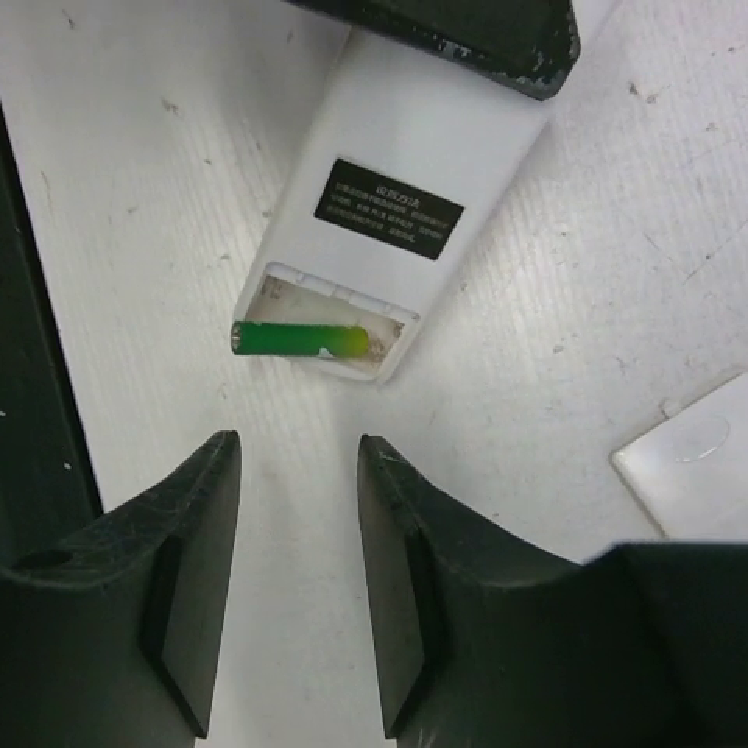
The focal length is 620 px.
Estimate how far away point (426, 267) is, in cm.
17.6
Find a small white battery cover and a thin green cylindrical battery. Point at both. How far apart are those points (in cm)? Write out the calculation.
Small white battery cover: at (722, 474), depth ~ 18.5 cm
Thin green cylindrical battery: at (254, 338), depth ~ 18.2 cm
Difference in the image plane ~ 14.8 cm
Depth difference = 18.5 - 18.2 = 0.3 cm
Straight-line distance = sqrt(difference in the image plane**2 + depth difference**2) = sqrt(14.8**2 + 0.3**2) = 14.8 cm
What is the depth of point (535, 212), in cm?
19.6
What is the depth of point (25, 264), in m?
0.235
